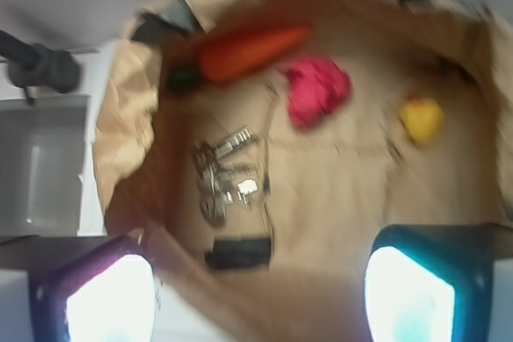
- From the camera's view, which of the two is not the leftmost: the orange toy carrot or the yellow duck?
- the yellow duck
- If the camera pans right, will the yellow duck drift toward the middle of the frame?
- yes
